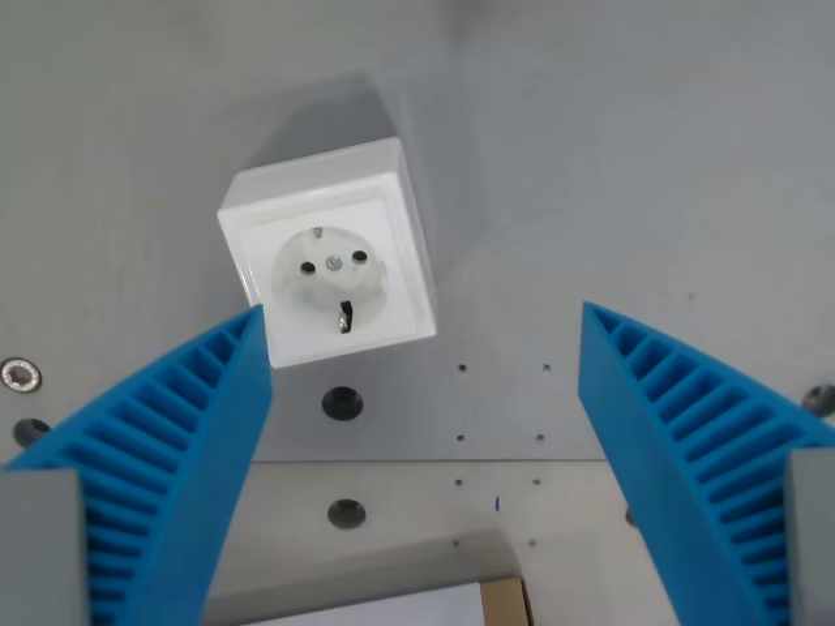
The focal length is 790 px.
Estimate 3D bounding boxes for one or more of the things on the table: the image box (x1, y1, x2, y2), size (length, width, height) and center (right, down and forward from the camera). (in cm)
white power socket: [218, 138, 436, 368]; [6.3, 6.1, 5.0]; [-2.9, -2.4, 28.7] cm

